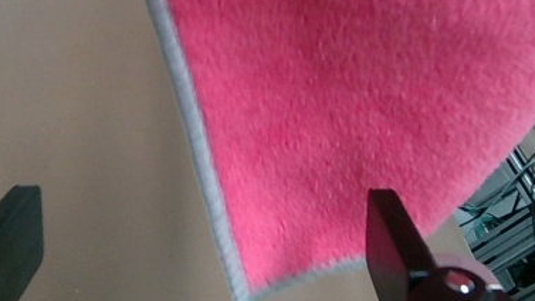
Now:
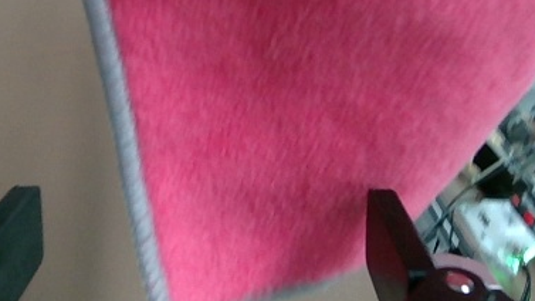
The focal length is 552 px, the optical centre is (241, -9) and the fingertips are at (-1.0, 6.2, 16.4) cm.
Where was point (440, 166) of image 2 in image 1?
[486, 151]
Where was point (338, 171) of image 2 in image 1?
[388, 157]
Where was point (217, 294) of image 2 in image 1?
[285, 264]
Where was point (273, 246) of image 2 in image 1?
[333, 223]
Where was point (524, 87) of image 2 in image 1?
out of view
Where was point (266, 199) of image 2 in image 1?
[324, 182]
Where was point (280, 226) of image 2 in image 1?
[338, 206]
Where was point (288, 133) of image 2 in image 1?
[340, 124]
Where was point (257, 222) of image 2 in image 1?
[318, 202]
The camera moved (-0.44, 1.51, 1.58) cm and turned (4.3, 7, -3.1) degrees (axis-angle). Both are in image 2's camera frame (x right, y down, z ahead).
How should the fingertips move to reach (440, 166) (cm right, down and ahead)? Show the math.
Match in image 1: (486, 151)
Lens distortion: small
With the camera's turn undone = (486, 151) rotated by (-4.3, -7, 3.1) degrees = (404, 200)
Parallax in x = 404 - 440 = -36 px
Pixels from centre = 404 - 241 = 163 px
Depth = (focal length * move right - pixels from centre * move ahead) / parallax = (552 * (-0.44) - 163 * 1.58) / (-36) = (-242.88 - 257.54) / (-36) = -500.42 / (-36) = 13.9 cm
Right of the camera = (x - centre x) * depth / focal length = (440 - 241) * 13.9 / 552 = 5.0 cm
Down from the camera = (y - centre y) * depth / focal length = (166 - (-9)) * 13.9 / 552 = 4.4 cm
Offset = (right, down, depth) - fingertips = (5.0, 4.4, 13.9) - (-1.0, 6.2, 16.4) = (6.0, -1.8, -2.5) cm
Between the fingers? no
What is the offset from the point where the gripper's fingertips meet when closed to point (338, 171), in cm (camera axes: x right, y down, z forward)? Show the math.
Match in image 1: (388, 157)
Lens distortion: small
With the camera's turn undone = (388, 157) rotated by (-4.3, -7, 3.1) degrees = (310, 205)
Parallax in y = 205 - 171 = 34 px
Pixels from centre = 205 - (-9) = 214 px
Depth = (focal length * move down - pixels from centre * move ahead) / parallax = (552 * 1.51 - 214 * 1.58) / 34 = (833.52 - 338.12) / 34 = 495.4 / 34 = 14.6 cm
Right of the camera = (x - centre x) * depth / focal length = (338 - 241) * 14.6 / 552 = 2.6 cm
Down from the camera = (y - centre y) * depth / focal length = (171 - (-9)) * 14.6 / 552 = 4.8 cm
Offset = (right, down, depth) - fingertips = (2.6, 4.8, 14.6) - (-1.0, 6.2, 16.4) = (3.6, -1.4, -1.8) cm
Between the fingers? maybe
